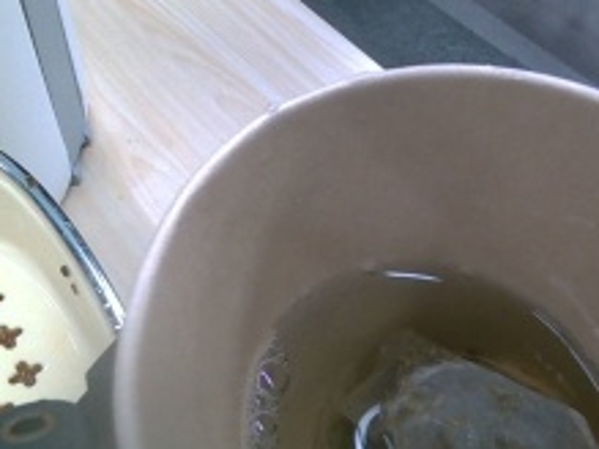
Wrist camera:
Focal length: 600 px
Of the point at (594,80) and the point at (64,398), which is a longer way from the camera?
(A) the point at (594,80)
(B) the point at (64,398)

A

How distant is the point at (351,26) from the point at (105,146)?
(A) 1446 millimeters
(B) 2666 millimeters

A

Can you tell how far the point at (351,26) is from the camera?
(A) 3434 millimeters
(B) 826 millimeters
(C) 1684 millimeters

C

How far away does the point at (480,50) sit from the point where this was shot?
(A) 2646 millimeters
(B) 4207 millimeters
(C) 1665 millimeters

C

